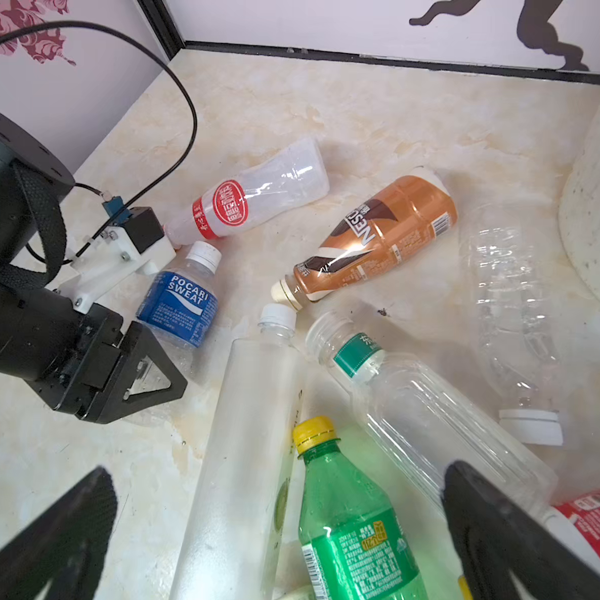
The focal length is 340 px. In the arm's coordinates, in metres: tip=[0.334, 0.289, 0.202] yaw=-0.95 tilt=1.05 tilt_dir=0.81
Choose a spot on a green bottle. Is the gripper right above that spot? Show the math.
Green bottle: at (353, 529)
Spot straight below the gripper: (343, 496)
Gap right in the picture ≈ 0.005 m
Gap up in the picture ≈ -0.015 m
Picture right, in the arm's axes = (cos(yaw), sin(yaw)) = (cos(-0.95), sin(-0.95)) = (0.582, -0.813)
Picture up, in the arm's axes = (-sin(yaw), cos(yaw)) = (0.813, 0.582)
Move = gap right * picture right + gap up * picture up = 0.005 * (0.582, -0.813) + (-0.015) * (0.813, 0.582) = (-0.009, -0.013) m
Goal = tip + move = (0.334, 0.289) + (-0.009, -0.013) = (0.325, 0.276) m
Length of the move = sqrt((-0.009)^2 + (-0.013)^2) = 0.016 m
Lined up (within 0.02 m)? 0.016 < 0.02, so yes
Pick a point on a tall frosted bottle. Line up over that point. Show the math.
Tall frosted bottle: at (247, 446)
Spot straight below the gripper: (343, 496)
Gap right in the picture ≈ -0.061 m
Gap up in the picture ≈ 0.029 m
Picture right, in the arm's axes = (cos(yaw), sin(yaw)) = (cos(-0.95), sin(-0.95)) = (0.582, -0.813)
Picture up, in the arm's axes = (-sin(yaw), cos(yaw)) = (0.813, 0.582)
Move = gap right * picture right + gap up * picture up = -0.061 * (0.582, -0.813) + 0.029 * (0.813, 0.582) = (-0.012, 0.066) m
Goal = tip + move = (0.334, 0.289) + (-0.012, 0.066) = (0.322, 0.355) m
Length of the move = sqrt((-0.012)^2 + 0.066^2) = 0.067 m
Lined up already (within 0.02 m)? 0.067 >= 0.02, so no
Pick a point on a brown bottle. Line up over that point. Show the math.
Brown bottle: at (379, 236)
Spot straight below the gripper: (343, 496)
Gap right in the picture ≈ 0.049 m
Gap up in the picture ≈ 0.168 m
Picture right, in the arm's axes = (cos(yaw), sin(yaw)) = (cos(-0.95), sin(-0.95)) = (0.582, -0.813)
Picture up, in the arm's axes = (-sin(yaw), cos(yaw)) = (0.813, 0.582)
Move = gap right * picture right + gap up * picture up = 0.049 * (0.582, -0.813) + 0.168 * (0.813, 0.582) = (0.165, 0.058) m
Goal = tip + move = (0.334, 0.289) + (0.165, 0.058) = (0.499, 0.347) m
Length of the move = sqrt(0.165^2 + 0.058^2) = 0.175 m
Lined up already (within 0.02 m)? 0.175 >= 0.02, so no
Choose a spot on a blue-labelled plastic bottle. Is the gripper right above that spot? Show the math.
Blue-labelled plastic bottle: at (179, 309)
Spot straight below the gripper: (343, 496)
Gap right in the picture ≈ -0.125 m
Gap up in the picture ≈ 0.133 m
Picture right, in the arm's axes = (cos(yaw), sin(yaw)) = (cos(-0.95), sin(-0.95)) = (0.582, -0.813)
Picture up, in the arm's axes = (-sin(yaw), cos(yaw)) = (0.813, 0.582)
Move = gap right * picture right + gap up * picture up = -0.125 * (0.582, -0.813) + 0.133 * (0.813, 0.582) = (0.035, 0.179) m
Goal = tip + move = (0.334, 0.289) + (0.035, 0.179) = (0.369, 0.468) m
Length of the move = sqrt(0.035^2 + 0.179^2) = 0.182 m
Lined up (within 0.02 m)? 0.182 >= 0.02, so no
